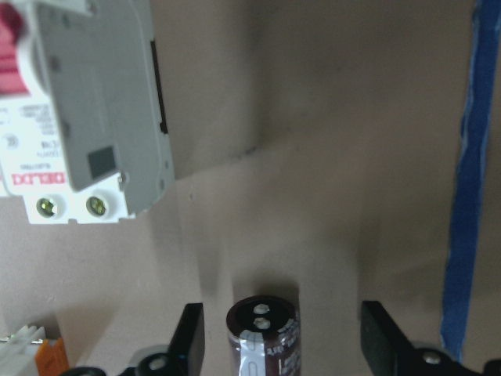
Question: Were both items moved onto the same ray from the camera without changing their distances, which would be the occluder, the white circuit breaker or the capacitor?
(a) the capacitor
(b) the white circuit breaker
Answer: (b)

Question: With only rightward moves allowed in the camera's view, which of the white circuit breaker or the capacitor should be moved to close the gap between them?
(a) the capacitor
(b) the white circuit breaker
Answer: (b)

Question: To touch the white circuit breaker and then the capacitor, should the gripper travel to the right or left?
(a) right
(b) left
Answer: (a)

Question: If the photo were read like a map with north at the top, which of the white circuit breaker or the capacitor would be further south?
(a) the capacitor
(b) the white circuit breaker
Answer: (a)

